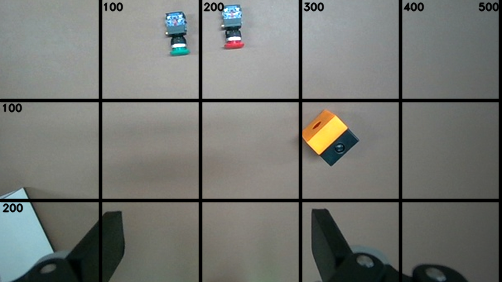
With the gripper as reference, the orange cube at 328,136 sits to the right.
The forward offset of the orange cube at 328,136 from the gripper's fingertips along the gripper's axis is 40.8 centimetres.
